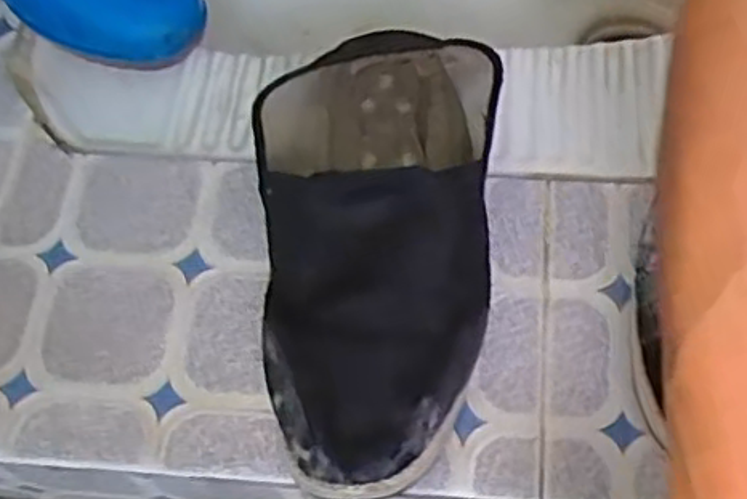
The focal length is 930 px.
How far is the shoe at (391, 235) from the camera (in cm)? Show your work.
Edge pixels: (376, 33), (376, 497)
Physical size across the line of sight ≈ 23.6 cm
Apparent size = 497 − 33 = 464 px
Distance = focal length × physical size / apparent size = 930 × 23.6 / 464 = 47.3 cm
